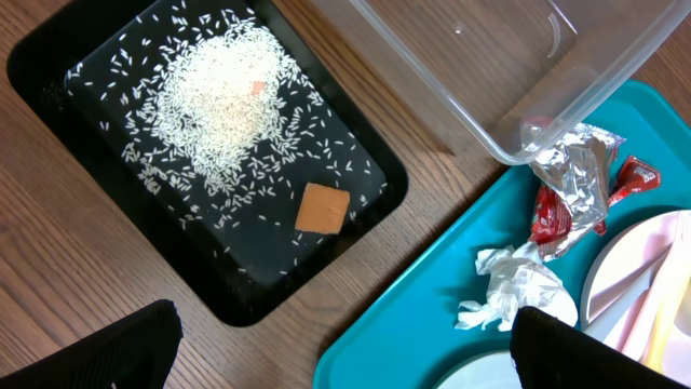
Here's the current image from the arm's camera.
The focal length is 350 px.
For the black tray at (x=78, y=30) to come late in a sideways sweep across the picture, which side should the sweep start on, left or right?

right

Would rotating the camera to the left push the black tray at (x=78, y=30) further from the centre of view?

no

